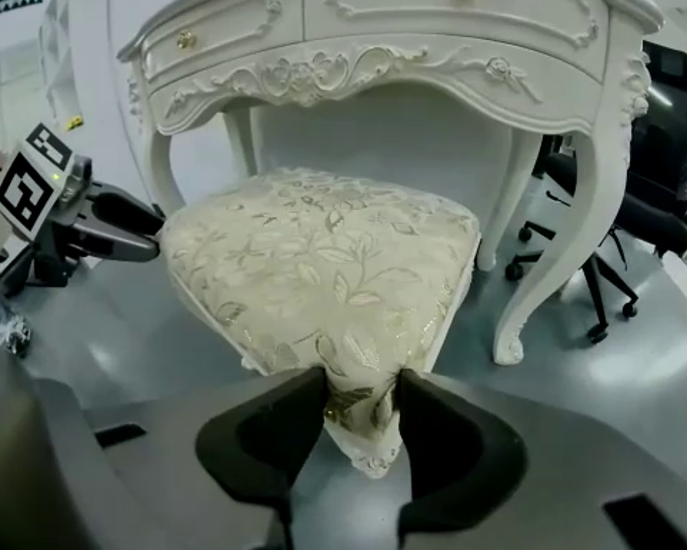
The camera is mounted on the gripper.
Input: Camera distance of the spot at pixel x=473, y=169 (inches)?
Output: Roughly 21.6 in
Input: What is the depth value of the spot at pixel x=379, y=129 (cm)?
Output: Roughly 56.6 cm
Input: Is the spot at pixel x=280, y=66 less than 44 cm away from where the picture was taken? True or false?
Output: True
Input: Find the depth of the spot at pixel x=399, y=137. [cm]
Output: Roughly 56.6 cm
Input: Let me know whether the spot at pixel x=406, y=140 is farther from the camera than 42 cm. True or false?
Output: True
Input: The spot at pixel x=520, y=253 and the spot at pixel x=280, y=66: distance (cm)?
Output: Roughly 94.8 cm
